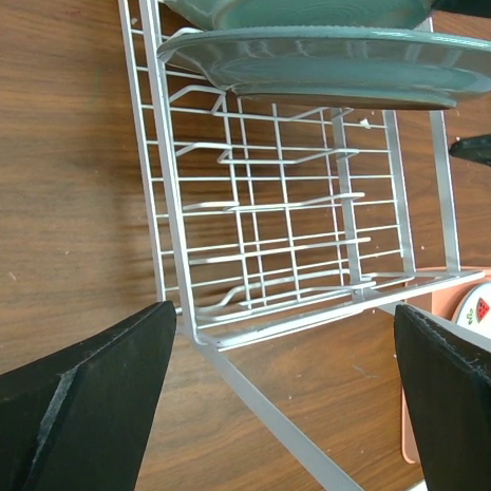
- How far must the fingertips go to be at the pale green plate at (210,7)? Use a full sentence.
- From the end effector fingertips to the pale green plate at (210,7) it is 18.5 centimetres.
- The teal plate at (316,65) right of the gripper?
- Yes
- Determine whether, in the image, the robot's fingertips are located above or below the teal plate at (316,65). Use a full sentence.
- In the image, the robot's fingertips are below the teal plate at (316,65).
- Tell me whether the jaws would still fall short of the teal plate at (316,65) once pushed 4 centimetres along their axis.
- Yes
